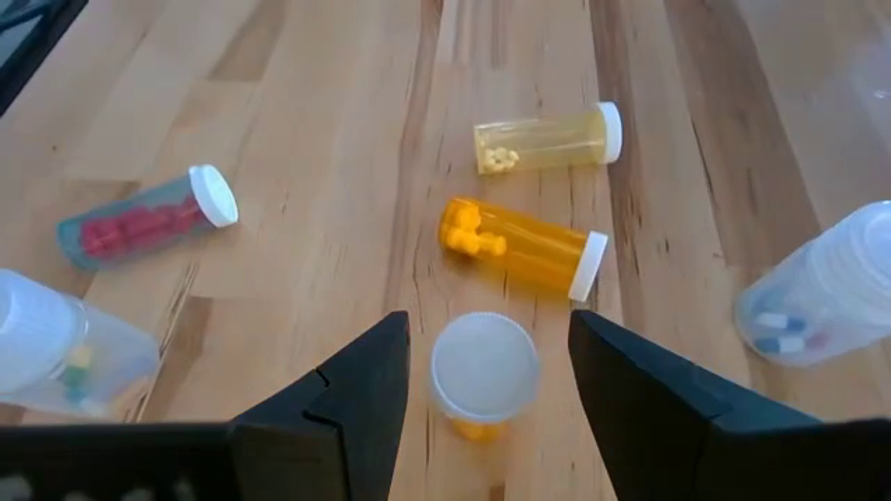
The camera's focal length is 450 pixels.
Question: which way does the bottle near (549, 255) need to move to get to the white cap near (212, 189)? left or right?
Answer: left

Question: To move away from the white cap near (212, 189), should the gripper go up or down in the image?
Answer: down

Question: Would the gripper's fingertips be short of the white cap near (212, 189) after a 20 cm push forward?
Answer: no

